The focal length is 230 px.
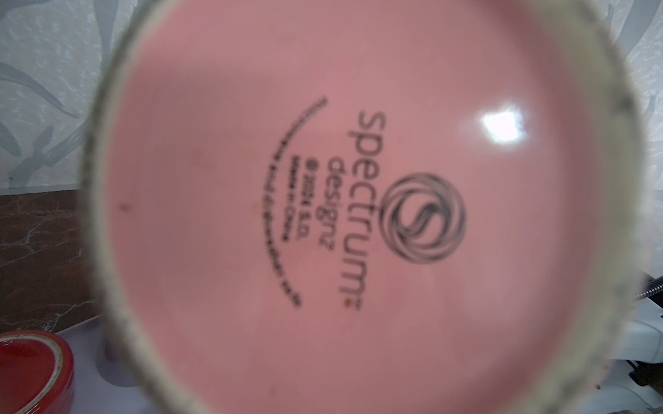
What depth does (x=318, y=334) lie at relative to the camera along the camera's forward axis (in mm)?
40

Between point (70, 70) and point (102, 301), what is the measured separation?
511mm

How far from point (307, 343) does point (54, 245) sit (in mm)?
508

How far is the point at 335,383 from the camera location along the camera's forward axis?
0.040 m

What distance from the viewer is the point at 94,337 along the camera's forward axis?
0.969 ft

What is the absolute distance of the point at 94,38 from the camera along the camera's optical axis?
0.349 metres

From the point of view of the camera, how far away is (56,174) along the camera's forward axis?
41.7 centimetres

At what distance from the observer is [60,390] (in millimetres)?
203

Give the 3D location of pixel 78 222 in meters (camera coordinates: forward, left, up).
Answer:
(0.383, 0.415, -0.026)

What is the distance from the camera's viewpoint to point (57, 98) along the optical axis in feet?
1.184

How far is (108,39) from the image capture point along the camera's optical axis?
0.360 meters

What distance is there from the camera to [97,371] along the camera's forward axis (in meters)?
0.277

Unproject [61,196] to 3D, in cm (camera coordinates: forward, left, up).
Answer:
(39.6, 45.9, 1.5)

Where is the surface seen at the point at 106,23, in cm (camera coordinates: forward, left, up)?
(34.6, 33.4, 25.4)

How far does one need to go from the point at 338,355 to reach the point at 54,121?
0.577 metres
